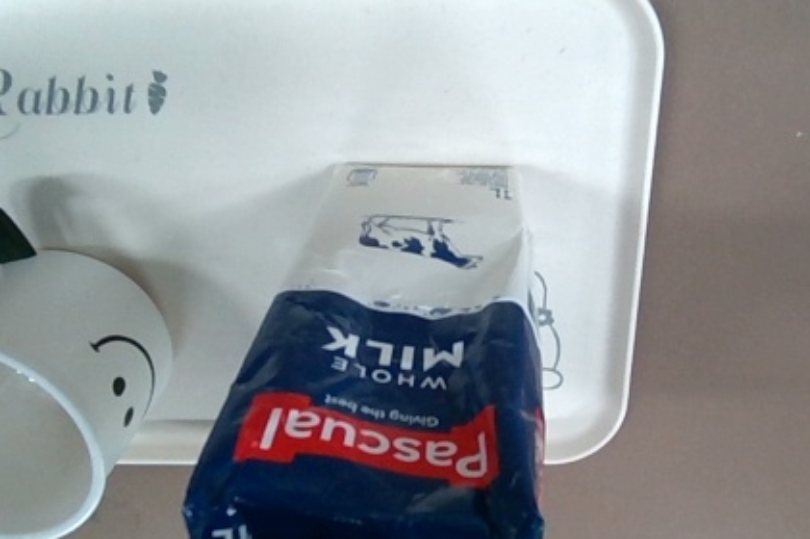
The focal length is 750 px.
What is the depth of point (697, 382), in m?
0.353
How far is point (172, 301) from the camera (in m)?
0.332
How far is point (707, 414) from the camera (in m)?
0.363
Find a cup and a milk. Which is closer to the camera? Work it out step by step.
Cup: pixel (4, 409), depth ≈ 31.6 cm
Milk: pixel (379, 526), depth ≈ 13.7 cm
Comparison: 13.7 < 31.6
Closer to the camera: milk
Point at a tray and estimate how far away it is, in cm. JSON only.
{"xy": [301, 62], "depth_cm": 28.1}
